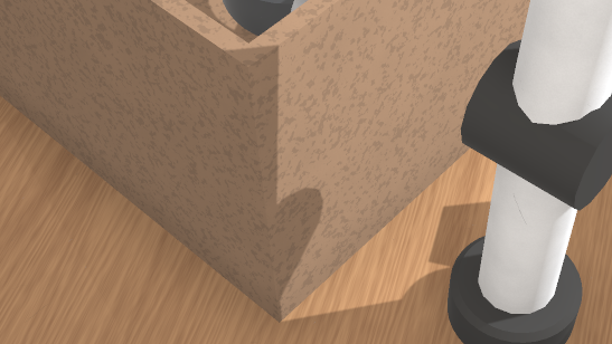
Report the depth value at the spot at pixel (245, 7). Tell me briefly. Maybe 0.742 m.
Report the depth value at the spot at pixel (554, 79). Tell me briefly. Maybe 0.450 m.
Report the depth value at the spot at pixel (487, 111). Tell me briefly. Maybe 0.484 m.
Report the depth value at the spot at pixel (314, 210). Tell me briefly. Maybe 0.589 m.
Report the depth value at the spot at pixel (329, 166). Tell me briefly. Maybe 0.573 m.
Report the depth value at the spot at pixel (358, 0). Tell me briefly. Maybe 0.502 m.
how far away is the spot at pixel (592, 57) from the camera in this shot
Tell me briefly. 0.437 m from the camera.
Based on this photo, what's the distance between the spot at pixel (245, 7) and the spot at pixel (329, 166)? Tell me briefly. ~0.211 m
